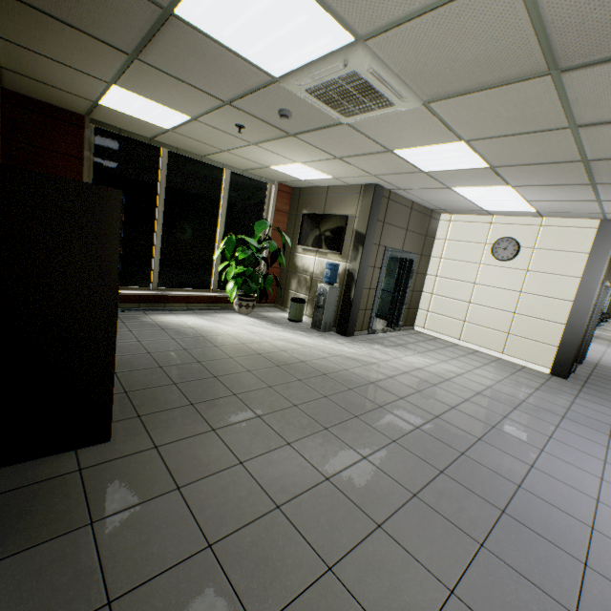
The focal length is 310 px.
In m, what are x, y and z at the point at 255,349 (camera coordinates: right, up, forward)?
(-0.83, -0.74, 5.07)

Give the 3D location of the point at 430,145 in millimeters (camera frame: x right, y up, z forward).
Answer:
(1590, 2041, 3898)

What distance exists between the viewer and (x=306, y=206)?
25.4 feet

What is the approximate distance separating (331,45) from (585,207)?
224 inches

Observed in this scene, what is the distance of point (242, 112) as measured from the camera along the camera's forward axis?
3820mm

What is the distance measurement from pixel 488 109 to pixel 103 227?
11.1ft

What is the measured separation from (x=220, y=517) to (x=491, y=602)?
165 centimetres

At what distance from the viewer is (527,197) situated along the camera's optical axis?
538cm

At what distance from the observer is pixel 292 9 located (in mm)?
2021

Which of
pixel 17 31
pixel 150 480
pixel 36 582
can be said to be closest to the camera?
pixel 36 582

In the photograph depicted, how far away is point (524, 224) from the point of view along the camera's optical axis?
6965 mm

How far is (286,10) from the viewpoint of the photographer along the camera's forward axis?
2047 mm

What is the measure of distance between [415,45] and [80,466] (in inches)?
150

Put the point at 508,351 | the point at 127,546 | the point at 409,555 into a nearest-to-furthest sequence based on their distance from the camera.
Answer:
the point at 127,546 < the point at 409,555 < the point at 508,351

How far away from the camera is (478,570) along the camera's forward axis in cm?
191

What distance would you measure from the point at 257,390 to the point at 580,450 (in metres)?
3.89

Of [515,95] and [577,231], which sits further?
[577,231]

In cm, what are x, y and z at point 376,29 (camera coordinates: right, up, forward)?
(48, 187, 207)

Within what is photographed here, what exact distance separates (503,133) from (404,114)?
1075 mm

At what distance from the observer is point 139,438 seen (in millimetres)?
2551

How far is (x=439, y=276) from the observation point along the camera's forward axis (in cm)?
838

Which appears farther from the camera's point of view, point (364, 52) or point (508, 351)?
point (508, 351)

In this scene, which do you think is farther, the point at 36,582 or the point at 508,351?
the point at 508,351
